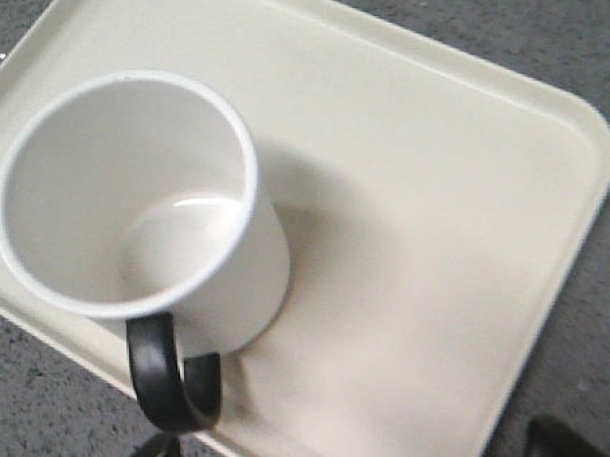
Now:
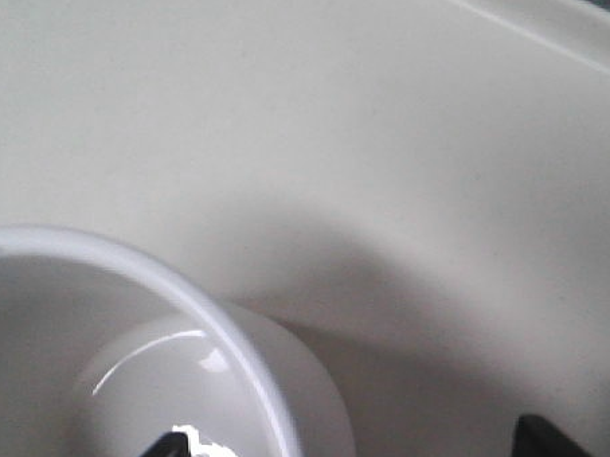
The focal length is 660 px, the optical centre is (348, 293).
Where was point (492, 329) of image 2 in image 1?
[367, 198]
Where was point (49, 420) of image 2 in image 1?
[115, 246]
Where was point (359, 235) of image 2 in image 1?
[296, 155]
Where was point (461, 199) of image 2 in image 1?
[352, 135]
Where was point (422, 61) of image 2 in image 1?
[332, 70]
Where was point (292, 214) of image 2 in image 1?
[259, 145]
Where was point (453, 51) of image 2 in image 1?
[348, 65]
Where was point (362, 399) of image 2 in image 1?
[295, 236]
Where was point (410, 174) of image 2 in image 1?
[324, 124]
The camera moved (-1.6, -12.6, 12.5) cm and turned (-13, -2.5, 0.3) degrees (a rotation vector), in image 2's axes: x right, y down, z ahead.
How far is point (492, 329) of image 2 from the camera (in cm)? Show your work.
In image 1: (367, 198)
Lens distortion: small
Corrected for the turn = (367, 198) rotated by (13, 2.5, -0.3) degrees = (397, 36)
Shift in y = 36 − 329 = -293 px
Pixels from centre = 36 − 293 = -257 px
Depth = (focal length × move down − pixels from centre × move ahead) ÷ shift = (660 × (-12.6) − (-257) × 12.5) ÷ (-293) = (-8316 − (-3212.5)) ÷ (-293) = -5103.5 ÷ (-293) = 17.4 cm
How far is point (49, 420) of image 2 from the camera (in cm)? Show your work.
In image 1: (115, 246)
Lens distortion: small
Corrected for the turn = (115, 246) rotated by (13, 2.5, -0.3) degrees = (137, 93)
Shift in y = 93 − 420 = -327 px
Pixels from centre = 93 − 293 = -200 px
Depth = (focal length × move down − pixels from centre × move ahead) ÷ shift = (660 × (-12.6) − (-200) × 12.5) ÷ (-327) = (-8316 − (-2500)) ÷ (-327) = -5816 ÷ (-327) = 17.8 cm
